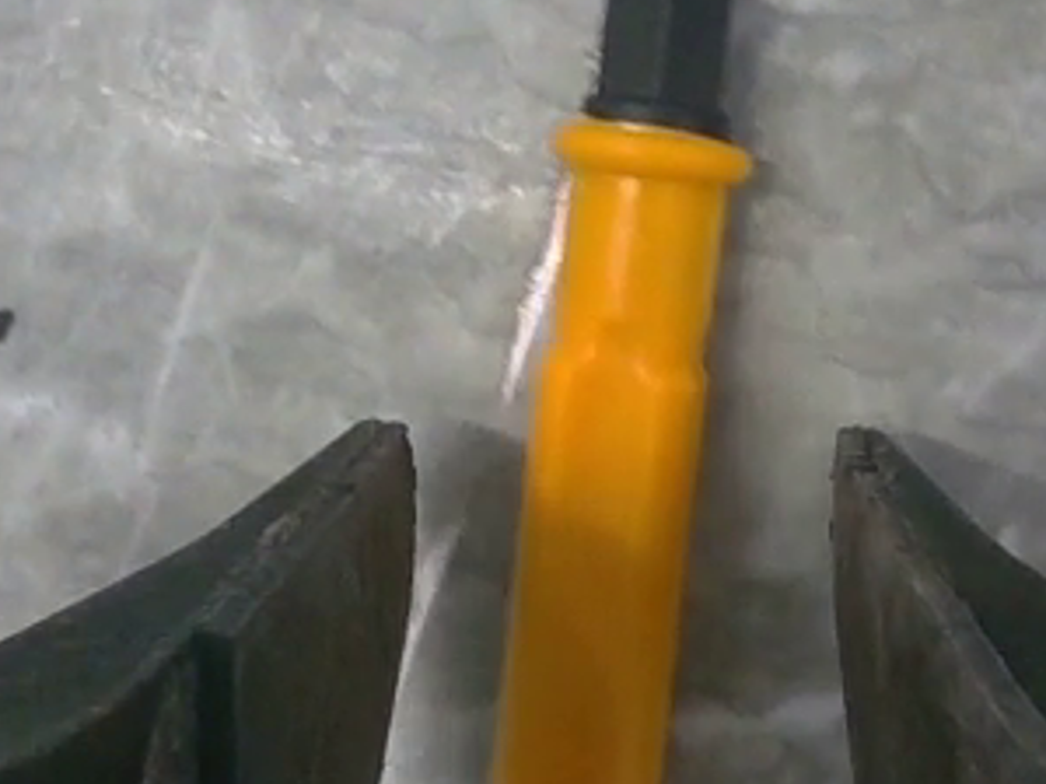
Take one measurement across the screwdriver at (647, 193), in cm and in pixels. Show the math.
True size ~ 1.5 cm
Opposite edges: (570, 186), (726, 201)
Apparent size = sqrt((726 - 570)**2 + (201 - 186)**2) = 157 px
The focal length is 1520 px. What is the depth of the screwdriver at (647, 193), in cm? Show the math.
Distance = focal length * true size / apparent size = 1520 * 1.5 / 157 = 14.5 cm
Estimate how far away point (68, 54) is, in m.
0.165
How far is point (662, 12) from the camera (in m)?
0.142
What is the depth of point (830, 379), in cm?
15.4
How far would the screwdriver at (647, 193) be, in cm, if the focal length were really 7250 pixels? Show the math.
Distance = focal length * true size / apparent size = 7250 * 1.5 / 157 = 69.3 cm
